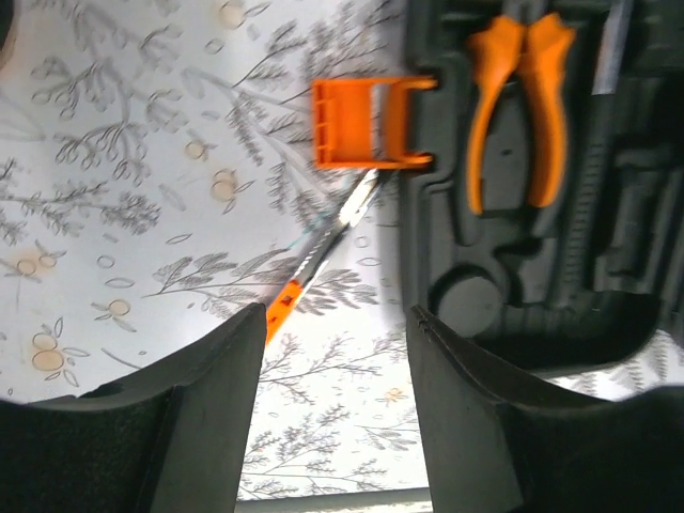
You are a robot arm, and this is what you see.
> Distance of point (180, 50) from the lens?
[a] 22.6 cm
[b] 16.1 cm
b
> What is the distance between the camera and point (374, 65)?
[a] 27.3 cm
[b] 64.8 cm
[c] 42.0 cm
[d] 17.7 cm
d
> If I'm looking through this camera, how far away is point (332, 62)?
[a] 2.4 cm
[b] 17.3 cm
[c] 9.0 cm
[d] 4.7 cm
b
